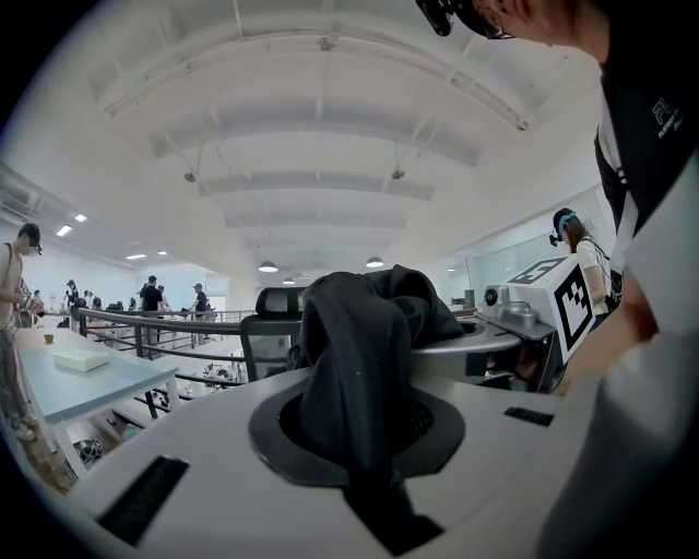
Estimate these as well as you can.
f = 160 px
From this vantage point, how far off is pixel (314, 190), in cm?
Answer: 339.6 centimetres.
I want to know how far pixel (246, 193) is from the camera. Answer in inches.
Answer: 125.2 inches.
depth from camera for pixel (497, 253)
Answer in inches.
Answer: 140.4 inches.
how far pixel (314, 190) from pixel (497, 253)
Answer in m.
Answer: 4.967 metres.
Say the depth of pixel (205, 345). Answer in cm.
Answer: 340.7 centimetres.
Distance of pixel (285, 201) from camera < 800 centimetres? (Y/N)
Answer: Y.
